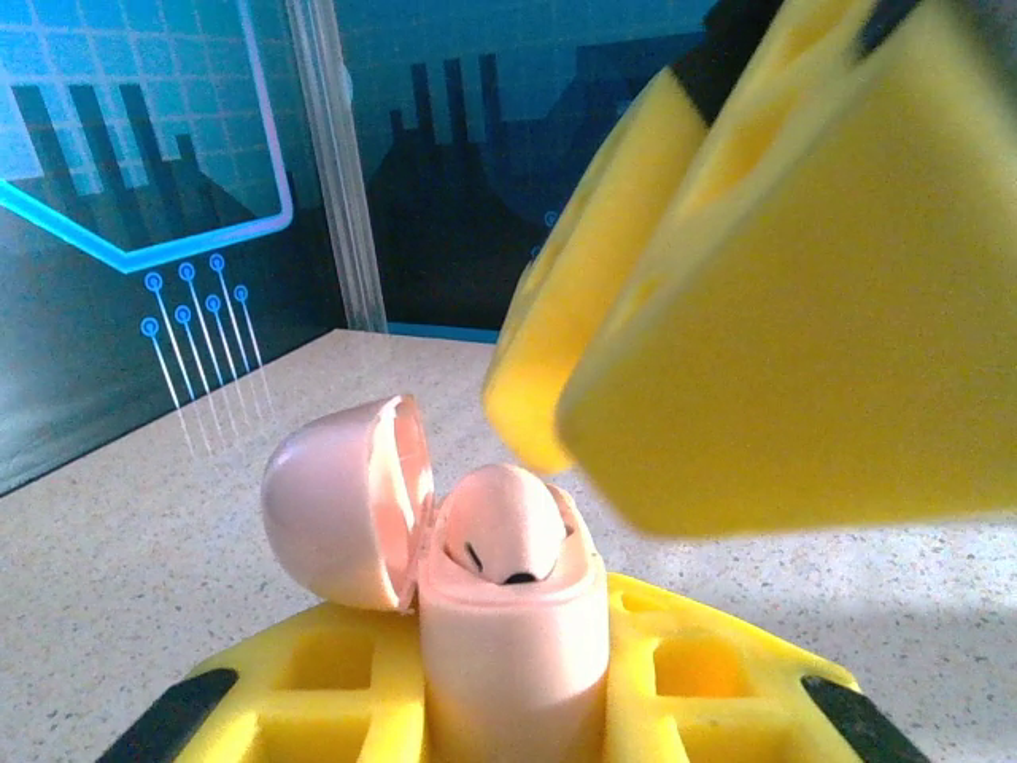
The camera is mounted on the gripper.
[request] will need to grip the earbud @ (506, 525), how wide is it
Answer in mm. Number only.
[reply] 13
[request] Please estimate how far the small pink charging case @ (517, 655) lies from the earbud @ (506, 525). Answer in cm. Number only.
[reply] 1.3
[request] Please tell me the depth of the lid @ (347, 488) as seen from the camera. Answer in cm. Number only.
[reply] 5.9
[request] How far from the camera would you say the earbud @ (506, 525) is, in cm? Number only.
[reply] 6.4
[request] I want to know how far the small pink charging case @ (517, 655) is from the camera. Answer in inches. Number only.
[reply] 2.2
